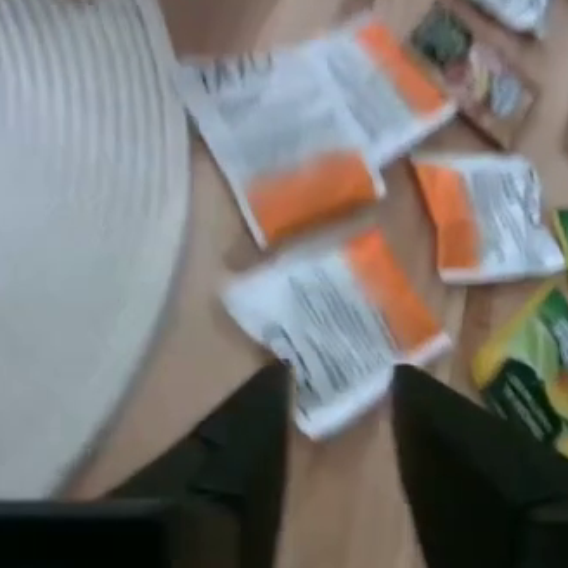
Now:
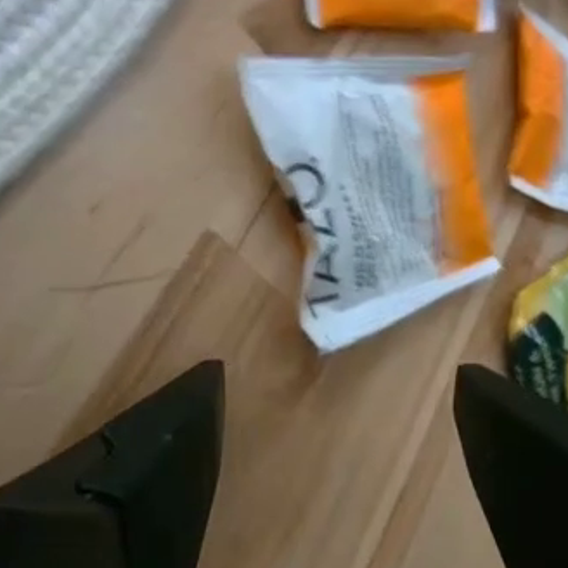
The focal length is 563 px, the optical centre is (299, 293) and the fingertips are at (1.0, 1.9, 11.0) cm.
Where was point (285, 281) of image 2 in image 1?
[286, 405]
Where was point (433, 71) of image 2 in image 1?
[353, 236]
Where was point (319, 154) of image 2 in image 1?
[286, 323]
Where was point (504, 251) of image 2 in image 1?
[457, 324]
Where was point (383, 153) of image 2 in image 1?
[331, 302]
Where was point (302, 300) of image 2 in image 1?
[297, 413]
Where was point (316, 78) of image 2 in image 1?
[272, 276]
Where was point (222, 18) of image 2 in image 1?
[208, 269]
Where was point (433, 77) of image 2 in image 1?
[354, 239]
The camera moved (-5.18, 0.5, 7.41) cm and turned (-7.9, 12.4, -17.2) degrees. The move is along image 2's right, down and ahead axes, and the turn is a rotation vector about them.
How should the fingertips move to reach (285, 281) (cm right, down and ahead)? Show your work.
Match in image 1: (286, 405)
Lens distortion: small
Corrected for the turn = (286, 405) rotated by (7.9, -12.4, 17.2) degrees = (143, 302)
Shift in x = 143 - 285 = -142 px
Pixels from centre = 143 - 299 = -156 px
Depth = (focal length * move right - pixels from centre * move ahead) / shift = (563 * (-5.18) - (-156) * 7.41) / (-142) = (-2916.34 - (-1155.96)) / (-142) = -1760.38 / (-142) = 12.4 cm
Right of the camera = (x - centre x) * depth / focal length = (285 - 299) * 12.4 / 563 = -0.3 cm
Down from the camera = (y - centre y) * depth / focal length = (281 - 293) * 12.4 / 563 = -0.3 cm
Offset = (right, down, depth) - fingertips = (-0.3, -0.3, 12.4) - (1.0, 1.9, 11.0) = (-1.3, -2.2, 1.4) cm
Is that point where the fingertips would close? no
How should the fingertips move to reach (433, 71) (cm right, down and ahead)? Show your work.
Match in image 1: (353, 236)
Lens distortion: small
Corrected for the turn = (353, 236) rotated by (7.9, -12.4, 17.2) degrees = (259, 158)
Shift in x = 259 - 433 = -174 px
Pixels from centre = 259 - 299 = -40 px
Depth = (focal length * move right - pixels from centre * move ahead) / shift = (563 * (-5.18) - (-40) * 7.41) / (-174) = (-2916.34 - (-296.4)) / (-174) = -2619.94 / (-174) = 15.1 cm
Right of the camera = (x - centre x) * depth / focal length = (433 - 299) * 15.1 / 563 = 3.6 cm
Down from the camera = (y - centre y) * depth / focal length = (71 - 293) * 15.1 / 563 = -6.0 cm
Offset = (right, down, depth) - fingertips = (3.6, -6.0, 15.1) - (1.0, 1.9, 11.0) = (2.6, -7.9, 4.1) cm
Is that point where the fingertips would close? no
